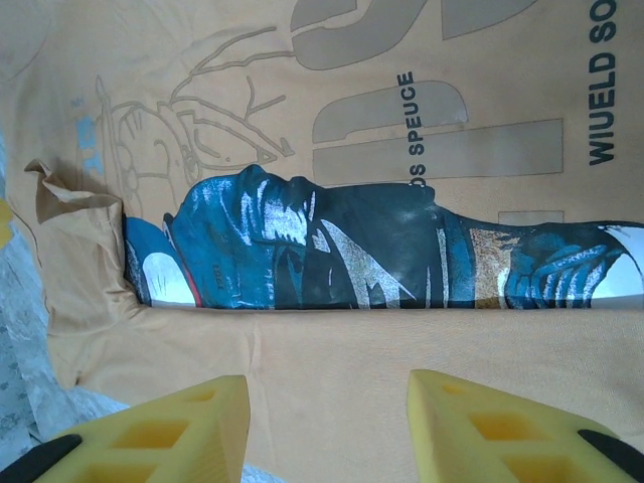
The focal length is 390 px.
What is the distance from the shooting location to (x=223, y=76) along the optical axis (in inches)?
7.95

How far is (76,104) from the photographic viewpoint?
11.81 inches

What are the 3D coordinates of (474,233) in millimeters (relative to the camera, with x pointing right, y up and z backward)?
(56, 3, -145)

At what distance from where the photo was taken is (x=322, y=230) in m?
0.19

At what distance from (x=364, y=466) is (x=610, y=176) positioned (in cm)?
17.6

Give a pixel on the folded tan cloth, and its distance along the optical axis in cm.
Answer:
[333, 341], 19.8 cm

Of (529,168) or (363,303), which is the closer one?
(529,168)

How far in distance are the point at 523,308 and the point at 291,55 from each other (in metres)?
0.14

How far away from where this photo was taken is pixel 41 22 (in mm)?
304

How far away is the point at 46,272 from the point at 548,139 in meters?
0.47

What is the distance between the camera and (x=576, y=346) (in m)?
0.13

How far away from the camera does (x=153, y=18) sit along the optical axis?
225 mm

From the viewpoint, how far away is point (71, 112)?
1.008 feet

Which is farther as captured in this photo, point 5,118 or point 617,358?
point 5,118

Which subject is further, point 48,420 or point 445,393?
point 48,420

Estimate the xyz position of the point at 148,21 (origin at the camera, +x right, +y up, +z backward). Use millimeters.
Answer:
(-103, 129, -228)

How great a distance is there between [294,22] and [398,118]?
66mm

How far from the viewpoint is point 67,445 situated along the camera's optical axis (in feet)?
0.20
